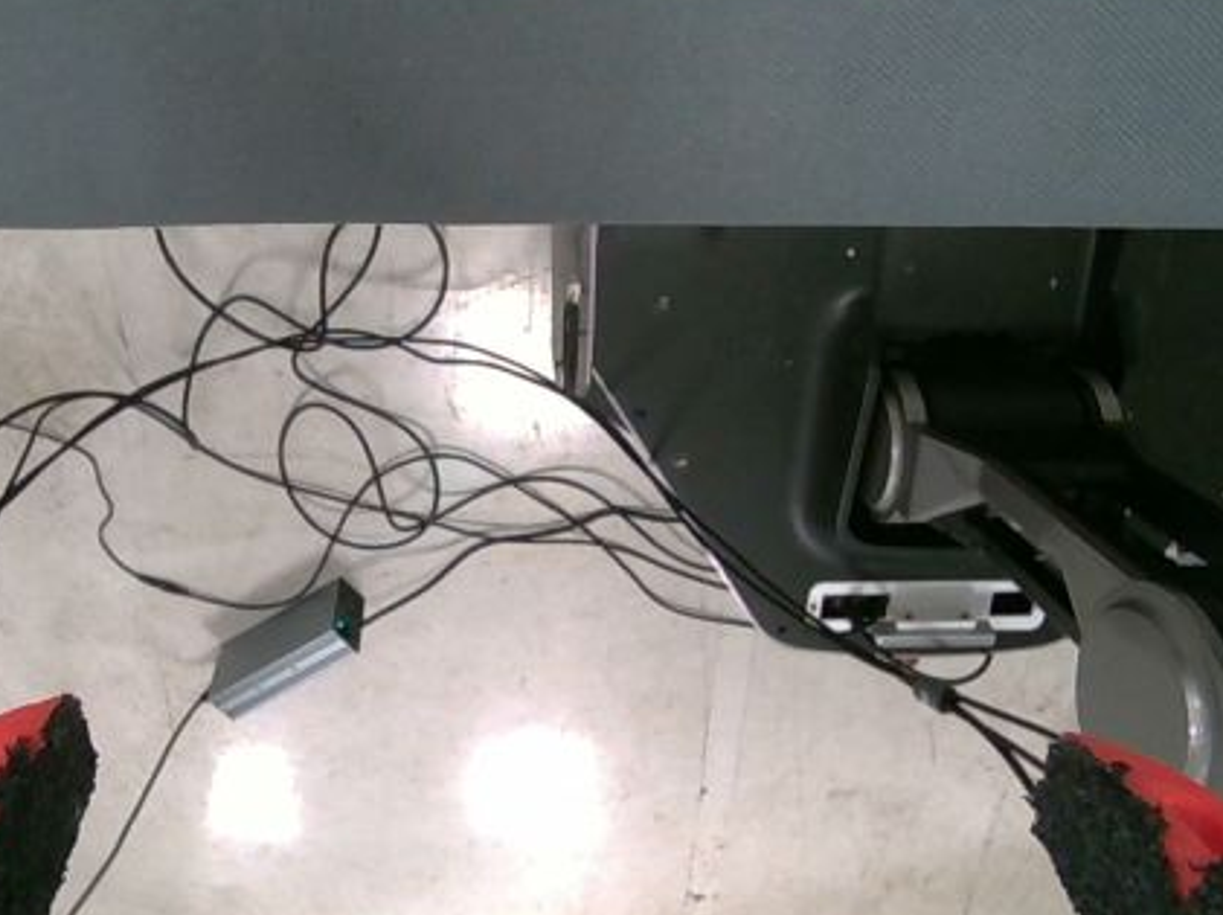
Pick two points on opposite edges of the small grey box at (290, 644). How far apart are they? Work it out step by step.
Physical size ≈ 21.9 cm
Endpoints: (210, 690), (362, 604)
Size in pixels = √((362 − 210)² + (690 − 604)²) = 175 px
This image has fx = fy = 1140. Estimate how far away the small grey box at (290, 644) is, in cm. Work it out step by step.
Distance = focal length × physical size ÷ size in pixels = 1140 × 21.9 ÷ 175 = 142.7 cm
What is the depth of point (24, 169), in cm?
21.1
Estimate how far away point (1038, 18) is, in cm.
19.5
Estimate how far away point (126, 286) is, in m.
1.194
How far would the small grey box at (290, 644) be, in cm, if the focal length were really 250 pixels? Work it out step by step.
Distance = focal length × physical size ÷ size in pixels = 250 × 21.9 ÷ 175 = 31.3 cm
